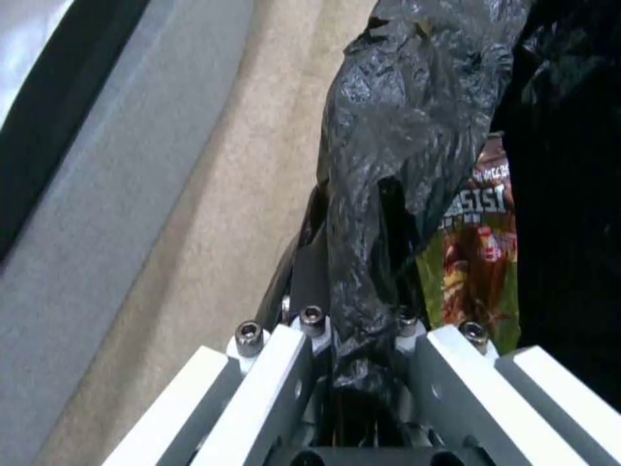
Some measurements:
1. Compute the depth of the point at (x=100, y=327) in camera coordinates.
16.8 in
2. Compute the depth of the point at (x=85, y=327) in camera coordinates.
15.8 in
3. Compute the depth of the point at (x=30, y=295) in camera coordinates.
12.3 in
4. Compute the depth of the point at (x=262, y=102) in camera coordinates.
22.8 in
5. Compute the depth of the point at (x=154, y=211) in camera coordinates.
18.2 in
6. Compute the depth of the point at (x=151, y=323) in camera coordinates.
17.6 in
